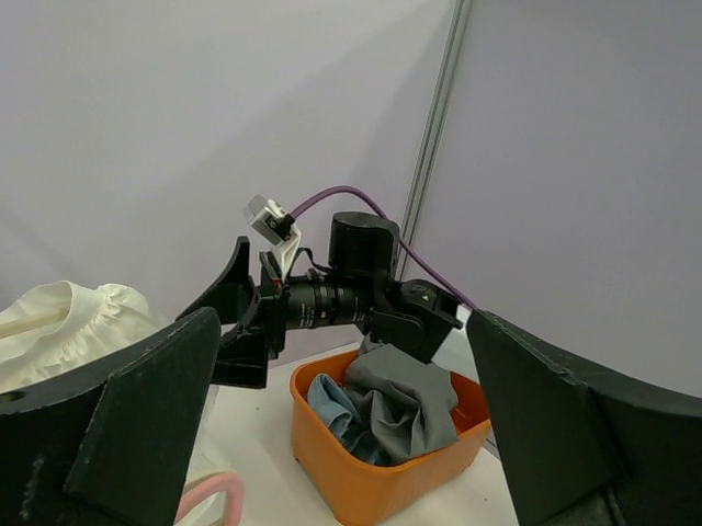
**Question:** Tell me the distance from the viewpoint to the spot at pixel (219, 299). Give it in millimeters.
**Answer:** 468 mm

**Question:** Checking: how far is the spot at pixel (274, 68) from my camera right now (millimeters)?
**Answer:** 712 mm

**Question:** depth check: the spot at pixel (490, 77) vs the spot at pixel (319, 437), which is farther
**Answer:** the spot at pixel (490, 77)

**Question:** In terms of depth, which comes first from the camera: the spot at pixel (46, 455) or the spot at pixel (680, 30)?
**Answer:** the spot at pixel (46, 455)

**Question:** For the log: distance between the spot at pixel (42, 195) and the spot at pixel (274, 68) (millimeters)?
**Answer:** 400 mm

